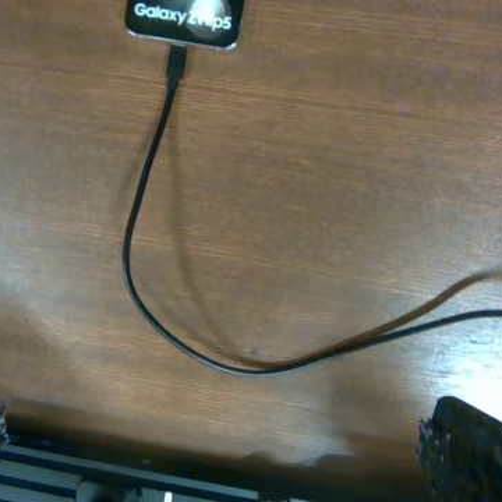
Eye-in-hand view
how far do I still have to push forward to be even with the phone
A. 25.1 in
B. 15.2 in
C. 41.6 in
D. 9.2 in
D. 9.2 in
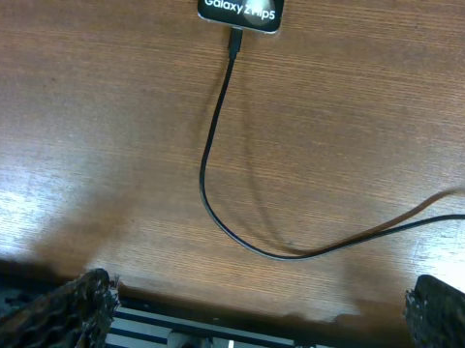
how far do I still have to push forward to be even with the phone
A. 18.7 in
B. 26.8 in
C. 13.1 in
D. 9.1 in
D. 9.1 in
